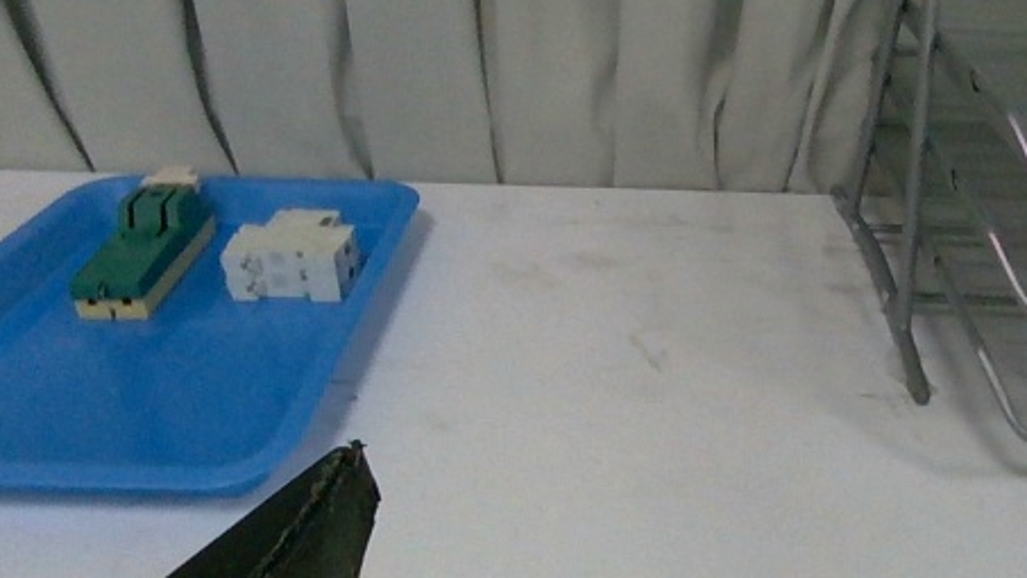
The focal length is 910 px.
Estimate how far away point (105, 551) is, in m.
0.42
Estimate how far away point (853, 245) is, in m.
0.68
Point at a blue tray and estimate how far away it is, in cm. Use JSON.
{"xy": [143, 366], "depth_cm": 53.1}
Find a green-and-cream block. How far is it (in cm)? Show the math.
Pixel: (139, 245)
Edges: (96, 319), (193, 182)
Apparent span = sqrt((193 - 96)^2 + (319 - 182)^2) = 168 px
Actual span: about 11.4 cm
Distance from the camera = focal length * actual span / apparent span = 910 * 11.4 / 168 = 61.8 cm
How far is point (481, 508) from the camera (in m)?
0.44
